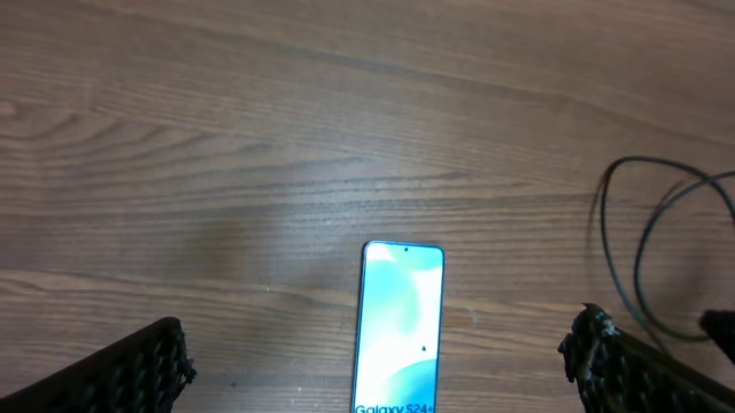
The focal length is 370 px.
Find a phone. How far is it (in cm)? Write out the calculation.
Pixel: (399, 321)
Edge pixels: (358, 326), (440, 331)
Apparent size = sqrt((440 - 358)^2 + (331 - 326)^2) = 82 px
Real size: about 7.4 cm
Depth = focal length * real size / apparent size = 370 * 7.4 / 82 = 33.4 cm
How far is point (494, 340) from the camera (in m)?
0.358
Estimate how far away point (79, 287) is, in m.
0.279
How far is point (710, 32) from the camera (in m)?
0.459
